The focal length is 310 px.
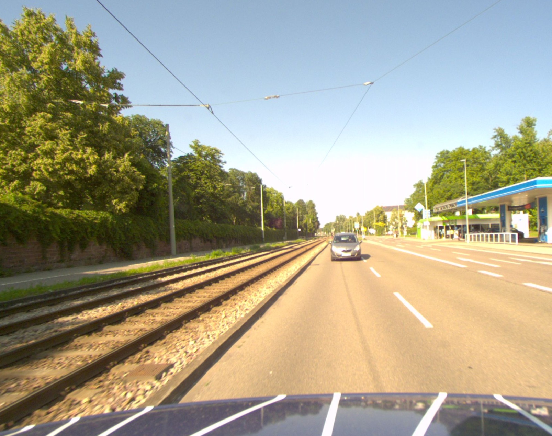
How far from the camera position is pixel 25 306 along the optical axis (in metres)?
9.65

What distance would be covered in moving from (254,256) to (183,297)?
17351mm

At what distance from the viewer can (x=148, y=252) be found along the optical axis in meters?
25.1

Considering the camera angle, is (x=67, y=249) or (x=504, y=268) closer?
(x=504, y=268)

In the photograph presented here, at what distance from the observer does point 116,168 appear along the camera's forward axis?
2182cm

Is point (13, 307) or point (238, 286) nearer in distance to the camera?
point (13, 307)

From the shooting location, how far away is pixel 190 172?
43.2m

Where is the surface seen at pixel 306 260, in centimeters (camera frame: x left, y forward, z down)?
(-200, 1876, 260)

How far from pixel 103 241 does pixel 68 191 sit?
4190 millimetres

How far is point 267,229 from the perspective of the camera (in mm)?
61086

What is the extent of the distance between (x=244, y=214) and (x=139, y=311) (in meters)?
54.7

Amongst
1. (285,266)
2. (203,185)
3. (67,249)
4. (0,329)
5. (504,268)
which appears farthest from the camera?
(203,185)

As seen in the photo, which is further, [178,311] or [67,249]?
[67,249]

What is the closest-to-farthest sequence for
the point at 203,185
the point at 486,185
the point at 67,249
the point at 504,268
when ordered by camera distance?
the point at 504,268 → the point at 67,249 → the point at 203,185 → the point at 486,185

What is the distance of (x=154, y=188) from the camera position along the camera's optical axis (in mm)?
24699

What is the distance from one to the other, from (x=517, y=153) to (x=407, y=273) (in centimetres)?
6066

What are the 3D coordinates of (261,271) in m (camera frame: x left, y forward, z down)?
(0.55, 15.91, 2.68)

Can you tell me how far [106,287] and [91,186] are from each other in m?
13.2

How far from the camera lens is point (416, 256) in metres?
18.7

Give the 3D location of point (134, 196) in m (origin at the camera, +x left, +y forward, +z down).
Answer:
(8.38, 21.61, -1.25)

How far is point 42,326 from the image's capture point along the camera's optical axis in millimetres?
7275

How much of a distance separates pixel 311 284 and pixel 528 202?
37270 millimetres

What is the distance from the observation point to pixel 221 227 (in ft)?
126
